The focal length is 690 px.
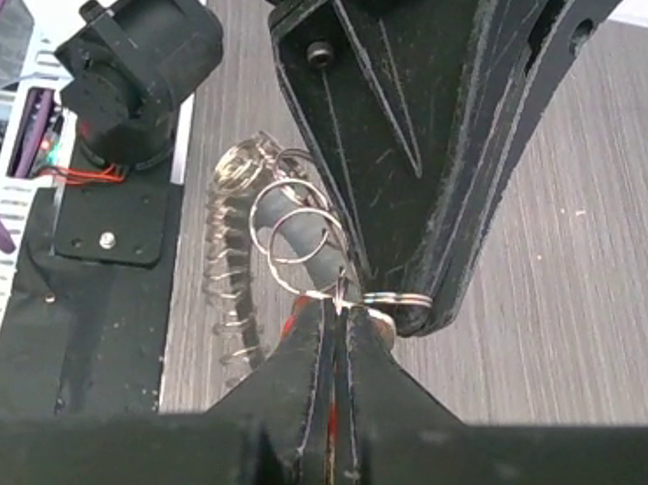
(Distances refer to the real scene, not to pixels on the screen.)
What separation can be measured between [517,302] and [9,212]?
370 mm

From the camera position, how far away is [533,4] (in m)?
0.14

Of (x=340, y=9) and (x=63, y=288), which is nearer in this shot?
(x=340, y=9)

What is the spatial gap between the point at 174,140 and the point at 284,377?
1.424ft

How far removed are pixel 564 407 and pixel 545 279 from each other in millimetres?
101

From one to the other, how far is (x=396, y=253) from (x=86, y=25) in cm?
27.8

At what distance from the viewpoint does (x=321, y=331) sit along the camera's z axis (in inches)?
4.75

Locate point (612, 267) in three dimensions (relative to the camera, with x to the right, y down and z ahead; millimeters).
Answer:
(239, 20, 559)

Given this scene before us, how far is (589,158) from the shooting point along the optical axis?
0.61 metres

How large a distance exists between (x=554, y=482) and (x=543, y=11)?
140 mm

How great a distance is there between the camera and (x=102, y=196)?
479 mm

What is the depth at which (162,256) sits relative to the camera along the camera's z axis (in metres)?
0.47

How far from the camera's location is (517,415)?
48.3 cm

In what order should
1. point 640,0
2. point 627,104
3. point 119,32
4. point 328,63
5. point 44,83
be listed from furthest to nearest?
point 640,0 → point 627,104 → point 44,83 → point 119,32 → point 328,63

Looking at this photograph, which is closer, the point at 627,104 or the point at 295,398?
the point at 295,398

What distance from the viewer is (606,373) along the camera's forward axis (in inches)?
20.23

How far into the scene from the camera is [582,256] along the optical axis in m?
0.56

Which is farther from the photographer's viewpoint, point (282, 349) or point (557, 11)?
point (557, 11)

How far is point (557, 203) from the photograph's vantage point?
1.887 ft

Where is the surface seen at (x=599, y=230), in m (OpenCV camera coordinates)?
(0.235, -0.010, 0.573)

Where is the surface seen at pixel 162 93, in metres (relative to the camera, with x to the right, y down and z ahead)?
(-0.090, -0.083, 0.387)

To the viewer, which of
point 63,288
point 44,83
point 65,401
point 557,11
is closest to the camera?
point 557,11

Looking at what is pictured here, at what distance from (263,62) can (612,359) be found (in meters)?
0.37
